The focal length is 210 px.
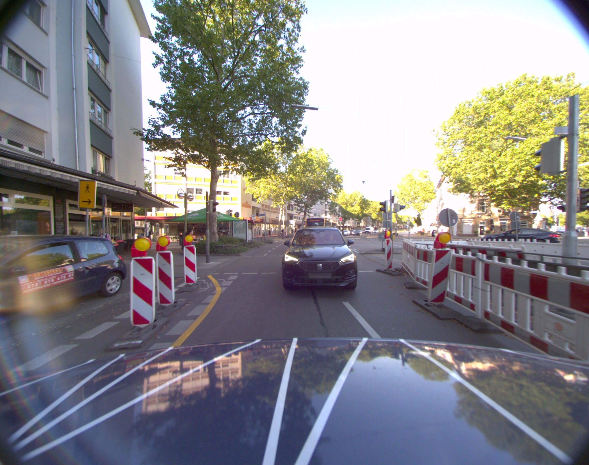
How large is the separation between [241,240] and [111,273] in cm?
1176

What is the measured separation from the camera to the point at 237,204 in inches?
1348

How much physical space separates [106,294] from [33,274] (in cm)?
122

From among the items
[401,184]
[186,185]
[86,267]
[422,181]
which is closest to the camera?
[86,267]

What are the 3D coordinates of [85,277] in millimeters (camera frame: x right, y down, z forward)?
(-4386, 894, 4324)

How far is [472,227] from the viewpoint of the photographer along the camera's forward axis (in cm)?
4179

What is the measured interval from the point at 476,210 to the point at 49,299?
55.3 m

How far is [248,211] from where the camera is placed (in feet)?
123

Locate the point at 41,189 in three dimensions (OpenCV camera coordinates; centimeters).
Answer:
(-1086, -195, 883)

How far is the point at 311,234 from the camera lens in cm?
624

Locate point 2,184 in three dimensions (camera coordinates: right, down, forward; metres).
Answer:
(-10.60, -1.82, 7.49)

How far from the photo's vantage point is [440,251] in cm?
582

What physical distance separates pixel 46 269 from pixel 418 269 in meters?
8.53

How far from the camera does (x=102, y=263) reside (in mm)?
4759

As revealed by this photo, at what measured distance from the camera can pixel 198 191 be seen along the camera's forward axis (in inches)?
1286

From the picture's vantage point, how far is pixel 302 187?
102 ft

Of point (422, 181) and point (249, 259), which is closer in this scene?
point (249, 259)

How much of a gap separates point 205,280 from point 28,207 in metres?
8.56

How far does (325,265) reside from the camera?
4.50 meters

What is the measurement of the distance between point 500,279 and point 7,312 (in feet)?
23.3

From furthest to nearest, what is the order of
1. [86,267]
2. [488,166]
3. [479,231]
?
[479,231], [488,166], [86,267]

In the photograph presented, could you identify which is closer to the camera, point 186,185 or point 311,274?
point 311,274

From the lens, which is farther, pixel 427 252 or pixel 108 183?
pixel 108 183
